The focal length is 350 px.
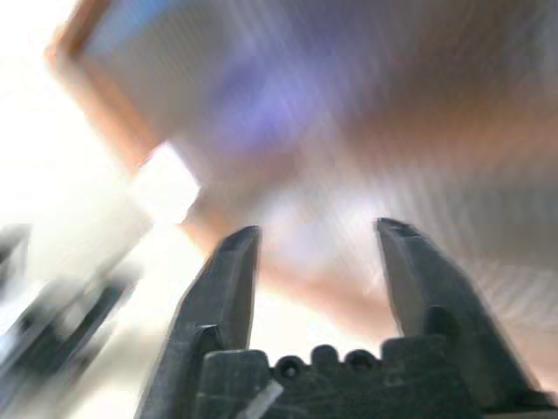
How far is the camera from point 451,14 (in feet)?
0.417

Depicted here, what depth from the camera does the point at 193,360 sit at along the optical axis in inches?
2.72

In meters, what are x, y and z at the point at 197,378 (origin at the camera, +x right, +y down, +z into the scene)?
(-0.016, 0.034, 0.068)

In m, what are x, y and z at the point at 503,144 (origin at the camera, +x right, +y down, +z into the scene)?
(0.097, -0.028, 0.144)

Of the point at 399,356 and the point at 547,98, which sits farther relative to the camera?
the point at 547,98

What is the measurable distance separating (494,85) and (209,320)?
13.8cm

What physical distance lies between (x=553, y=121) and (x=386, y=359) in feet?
0.409

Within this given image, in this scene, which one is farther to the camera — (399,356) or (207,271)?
(207,271)

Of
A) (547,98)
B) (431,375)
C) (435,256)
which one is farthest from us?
(547,98)

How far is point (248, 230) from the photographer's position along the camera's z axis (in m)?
0.108

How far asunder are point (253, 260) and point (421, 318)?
1.90 inches

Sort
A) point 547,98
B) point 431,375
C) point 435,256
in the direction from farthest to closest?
point 547,98 → point 435,256 → point 431,375

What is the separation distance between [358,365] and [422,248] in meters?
0.038

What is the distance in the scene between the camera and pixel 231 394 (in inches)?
2.38

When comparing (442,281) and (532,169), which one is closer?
(442,281)

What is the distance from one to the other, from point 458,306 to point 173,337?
0.061 metres

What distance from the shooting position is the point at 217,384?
0.062 metres

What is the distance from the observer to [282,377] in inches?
2.45

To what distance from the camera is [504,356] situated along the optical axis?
0.222 ft

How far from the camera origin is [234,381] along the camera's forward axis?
62mm

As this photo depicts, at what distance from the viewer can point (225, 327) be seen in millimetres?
71

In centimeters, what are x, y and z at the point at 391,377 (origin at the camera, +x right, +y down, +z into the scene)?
(2.0, 3.0, 6.0)
